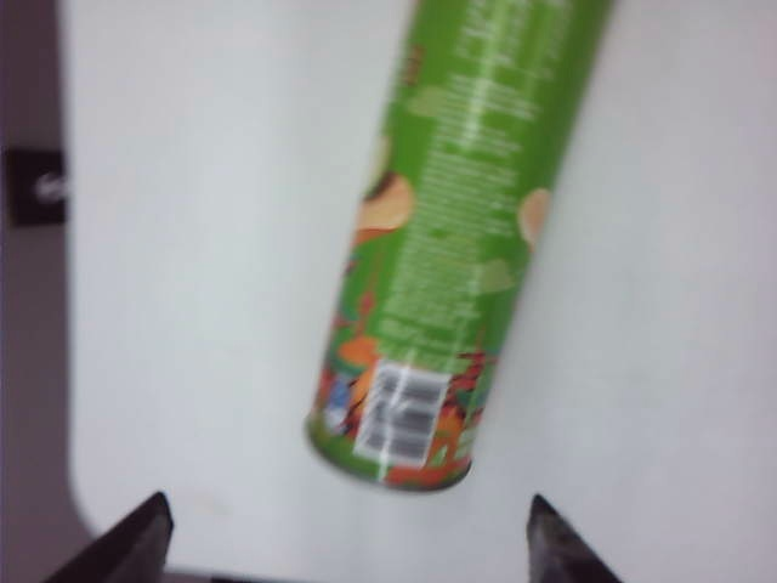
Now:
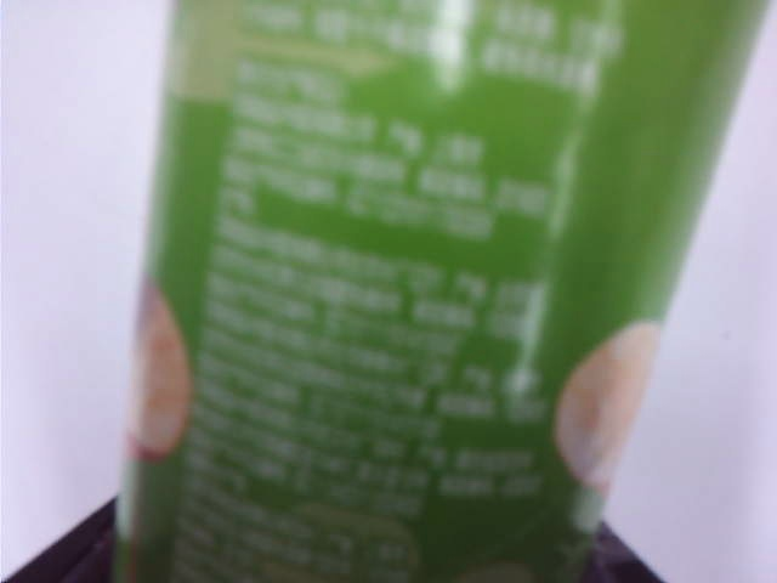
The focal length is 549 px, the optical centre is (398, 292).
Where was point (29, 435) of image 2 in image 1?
[236, 273]
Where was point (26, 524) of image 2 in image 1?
[225, 323]
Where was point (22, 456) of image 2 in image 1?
[230, 284]
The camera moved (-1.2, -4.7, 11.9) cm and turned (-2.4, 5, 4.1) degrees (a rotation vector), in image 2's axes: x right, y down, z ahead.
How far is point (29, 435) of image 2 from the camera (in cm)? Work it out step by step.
Same point in image 1: (236, 273)
Lens distortion: small
Corrected for the turn = (236, 273) rotated by (2.4, -5, -4.1) degrees = (180, 263)
Parallax in y = 263 - 435 = -172 px
Pixels from centre = 263 - 292 = -29 px
Depth = (focal length * move down - pixels from centre * move ahead) / parallax = (549 * (-4.7) - (-29) * 11.9) / (-172) = (-2580.3 - (-345.1)) / (-172) = -2235.2 / (-172) = 13.0 cm
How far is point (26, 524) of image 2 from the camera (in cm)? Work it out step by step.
Same point in image 1: (225, 323)
Lens distortion: small
Corrected for the turn = (225, 323) rotated by (2.4, -5, -4.1) degrees = (173, 315)
Parallax in y = 315 - 524 = -209 px
Pixels from centre = 315 - 292 = 23 px
Depth = (focal length * move down - pixels from centre * move ahead) / parallax = (549 * (-4.7) - 23 * 11.9) / (-209) = (-2580.3 - 273.7) / (-209) = -2854 / (-209) = 13.7 cm
